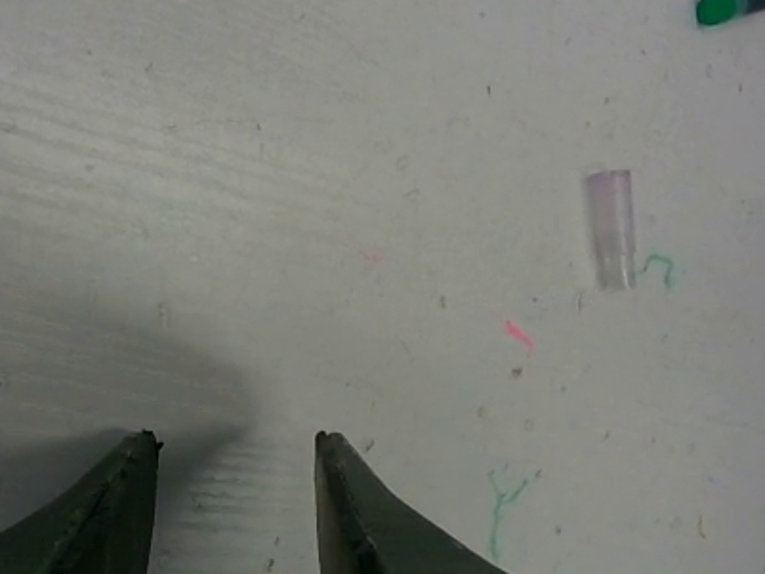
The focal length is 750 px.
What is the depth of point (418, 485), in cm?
18.8
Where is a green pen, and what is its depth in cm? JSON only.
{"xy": [725, 6], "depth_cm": 21.7}
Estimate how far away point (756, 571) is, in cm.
26.9
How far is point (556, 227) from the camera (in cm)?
20.2
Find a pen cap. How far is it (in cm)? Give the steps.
Pixel: (607, 189)
Endpoints: (606, 170), (614, 288)
Span in the image = sqrt((614 - 606)^2 + (288 - 170)^2) = 118 px
Real span: about 3.4 cm
Distance from the camera = focal length * real span / span in the image = 750 * 3.4 / 118 = 21.6 cm
